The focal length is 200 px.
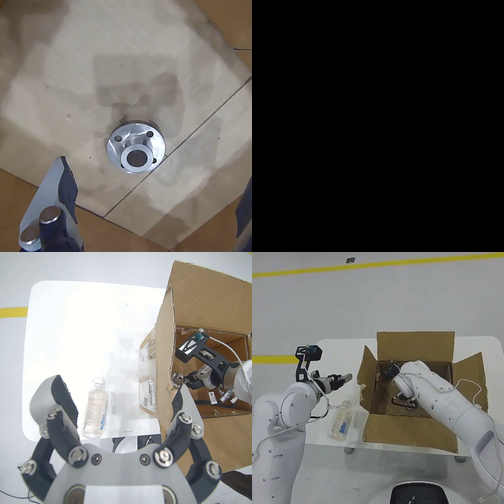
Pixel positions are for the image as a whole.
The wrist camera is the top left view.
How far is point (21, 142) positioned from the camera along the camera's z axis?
0.191m

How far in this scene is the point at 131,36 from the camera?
0.524 ft

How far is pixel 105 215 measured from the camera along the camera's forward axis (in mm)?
225

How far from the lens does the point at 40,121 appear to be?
186mm

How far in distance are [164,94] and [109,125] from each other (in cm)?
5.7

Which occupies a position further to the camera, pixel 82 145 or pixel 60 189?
pixel 82 145

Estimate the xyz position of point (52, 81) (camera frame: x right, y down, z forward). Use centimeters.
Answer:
(-5.9, -3.5, 17.4)

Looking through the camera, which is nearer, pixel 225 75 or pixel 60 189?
pixel 60 189

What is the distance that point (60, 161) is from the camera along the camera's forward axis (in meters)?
0.115

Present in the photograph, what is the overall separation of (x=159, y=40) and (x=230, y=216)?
7.98 inches

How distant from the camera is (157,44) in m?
0.160

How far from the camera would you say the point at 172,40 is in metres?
0.158

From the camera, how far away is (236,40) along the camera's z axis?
0.137 m

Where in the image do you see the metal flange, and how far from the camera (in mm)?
(136, 153), 176 mm

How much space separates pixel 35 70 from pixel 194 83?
0.129m

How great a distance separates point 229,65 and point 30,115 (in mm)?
176

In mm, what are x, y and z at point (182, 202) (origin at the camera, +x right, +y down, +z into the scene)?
(64, 90, 220)

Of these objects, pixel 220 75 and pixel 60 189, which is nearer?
pixel 60 189
